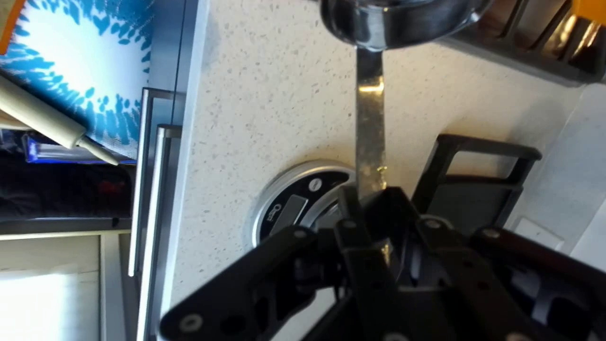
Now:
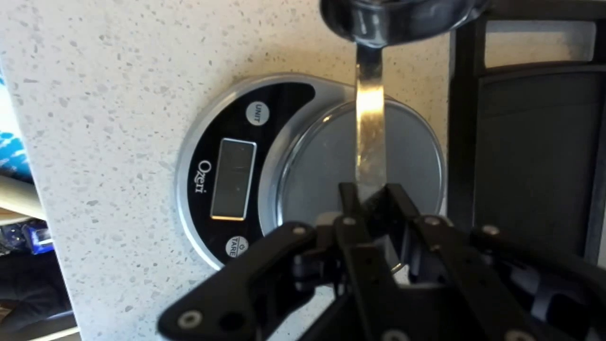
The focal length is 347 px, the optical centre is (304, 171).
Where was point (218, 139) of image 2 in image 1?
[289, 194]
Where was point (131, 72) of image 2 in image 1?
[254, 145]
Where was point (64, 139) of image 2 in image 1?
[206, 175]
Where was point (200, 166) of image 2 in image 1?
[275, 206]
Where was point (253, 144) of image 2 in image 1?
[306, 200]
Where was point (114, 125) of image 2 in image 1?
[234, 172]
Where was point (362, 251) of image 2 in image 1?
on the gripper
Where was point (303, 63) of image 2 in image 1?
[345, 153]
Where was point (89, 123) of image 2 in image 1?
[222, 169]
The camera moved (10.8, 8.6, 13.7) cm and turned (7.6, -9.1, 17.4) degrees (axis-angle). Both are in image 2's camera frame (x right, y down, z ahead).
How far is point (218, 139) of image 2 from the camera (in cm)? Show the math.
Match in image 1: (289, 194)
Lens distortion: small
With the camera's turn undone = (289, 194) rotated by (-7.6, 9.1, -17.4) degrees = (359, 236)
Parallax in x = 359 − 218 = 141 px
Pixels from centre = 359 − 304 = 55 px
Depth = (focal length × move right − pixels from centre × move ahead) ÷ parallax = (347 × 10.8 − 55 × 13.7) ÷ 141 = (3747.6 − 753.5) ÷ 141 = 2994.1 ÷ 141 = 21.2 cm
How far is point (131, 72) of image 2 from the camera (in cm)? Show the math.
Match in image 1: (254, 145)
Lens distortion: small
With the camera's turn undone = (254, 145) rotated by (-7.6, 9.1, -17.4) degrees = (310, 198)
Parallax in x = 310 − 131 = 179 px
Pixels from centre = 310 − 304 = 6 px
Depth = (focal length × move right − pixels from centre × move ahead) ÷ parallax = (347 × 10.8 − 6 × 13.7) ÷ 179 = (3747.6 − 82.2) ÷ 179 = 3665.4 ÷ 179 = 20.5 cm
